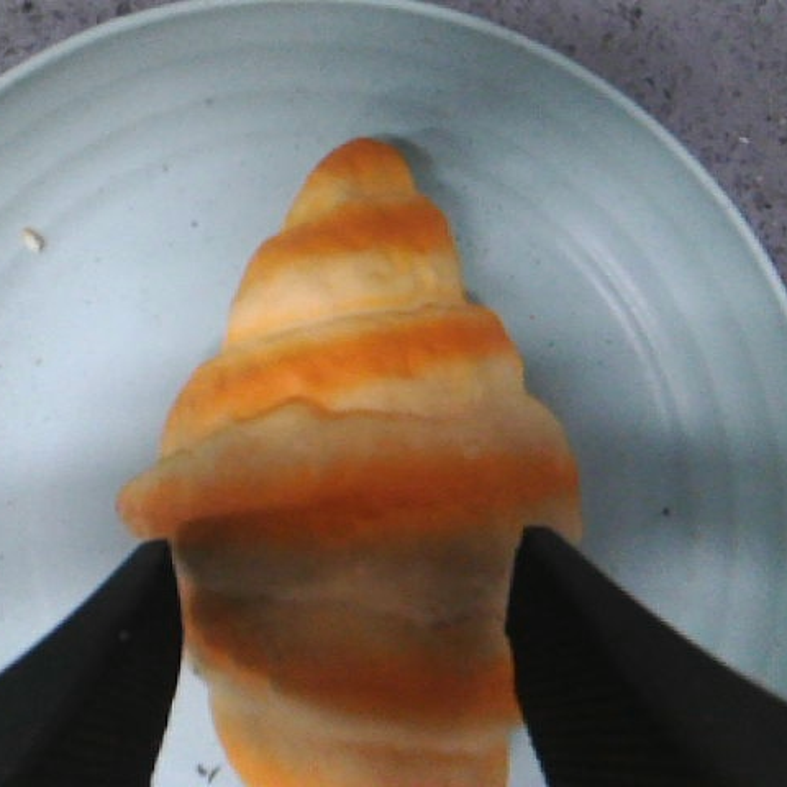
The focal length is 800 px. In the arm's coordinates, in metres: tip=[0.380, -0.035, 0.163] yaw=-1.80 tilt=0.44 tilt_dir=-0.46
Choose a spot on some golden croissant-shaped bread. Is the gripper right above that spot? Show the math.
Golden croissant-shaped bread: at (358, 463)
Going straight down, the gripper lands at: (352, 586)
Gap right in the image ≈ 0.002 m
Gap up in the image ≈ 0.019 m
Image right, in the arm's axes = (cos(yaw), sin(yaw)) = (cos(-1.80), sin(-1.80)) = (-0.227, -0.974)
Image up, in the arm's axes = (-sin(yaw), cos(yaw)) = (0.974, -0.227)
Move = gap right · image right + gap up · image up = 0.002 · (-0.227, -0.974) + 0.019 · (0.974, -0.227) = (0.018, -0.006) m
Target = tip + move = (0.380, -0.035) + (0.018, -0.006) = (0.398, -0.041) m
Distance to move = √(0.018² + (-0.006)²) = 0.019 m
Lined up (within 0.02 m)? 0.019 < 0.02, so yes
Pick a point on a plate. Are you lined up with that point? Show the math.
Plate: at (2, 376)
Going straight down, the gripper lands at: (352, 586)
Gap right in the image ≈ -0.064 m
Gap up in the image ≈ 0.036 m
Image right, in the arm's axes = (cos(yaw), sin(yaw)) = (cos(-1.80), sin(-1.80)) = (-0.227, -0.974)
Image up, in the arm's axes = (-sin(yaw), cos(yaw)) = (0.974, -0.227)
Move = gap right · image right + gap up · image up = -0.064 · (-0.227, -0.974) + 0.036 · (0.974, -0.227) = (0.050, 0.054) m
Target = tip + move = (0.380, -0.035) + (0.050, 0.054) = (0.430, 0.019) m
Distance to move = √(0.050² + 0.054²) = 0.074 m
Lined up (within 0.02 m)? 0.074 ≥ 0.02, so no
